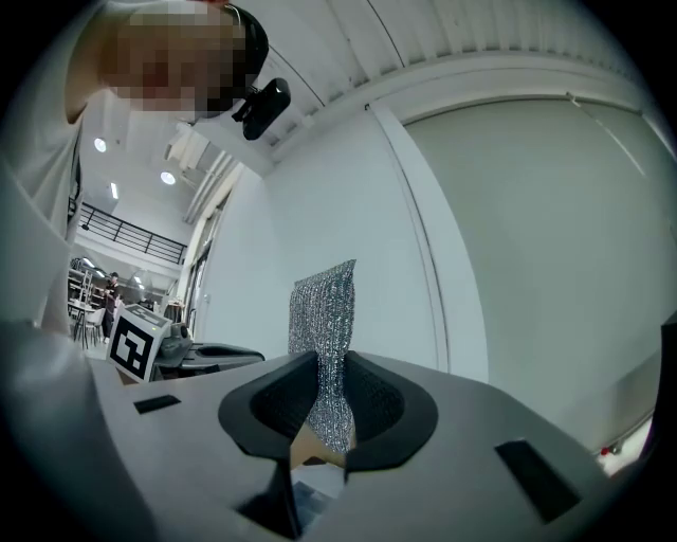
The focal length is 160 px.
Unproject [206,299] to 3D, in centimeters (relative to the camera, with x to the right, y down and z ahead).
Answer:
(-136.9, 30.3, 139.4)

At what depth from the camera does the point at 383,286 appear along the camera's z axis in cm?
49.2

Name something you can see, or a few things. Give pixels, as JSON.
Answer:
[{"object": "silver mesh scrubber", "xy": [325, 306]}]

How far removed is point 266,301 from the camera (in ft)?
2.633

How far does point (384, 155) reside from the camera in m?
0.655

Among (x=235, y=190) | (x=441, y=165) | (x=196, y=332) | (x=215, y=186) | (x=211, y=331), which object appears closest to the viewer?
(x=441, y=165)

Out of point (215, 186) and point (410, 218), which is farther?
point (215, 186)

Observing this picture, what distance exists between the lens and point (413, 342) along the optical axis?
395 millimetres

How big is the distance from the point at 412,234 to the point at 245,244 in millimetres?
1176

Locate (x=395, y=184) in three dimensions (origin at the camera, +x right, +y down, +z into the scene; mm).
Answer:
(229, -341, 577)

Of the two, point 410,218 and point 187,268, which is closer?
point 410,218

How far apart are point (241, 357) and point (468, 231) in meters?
0.774

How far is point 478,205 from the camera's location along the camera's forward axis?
1.711 feet

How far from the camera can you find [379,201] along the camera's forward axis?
0.595 meters

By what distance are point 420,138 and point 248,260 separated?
140.7 centimetres

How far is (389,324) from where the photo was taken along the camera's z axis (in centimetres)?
44.5

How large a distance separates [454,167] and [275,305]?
112.6 centimetres

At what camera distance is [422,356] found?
1.211 ft
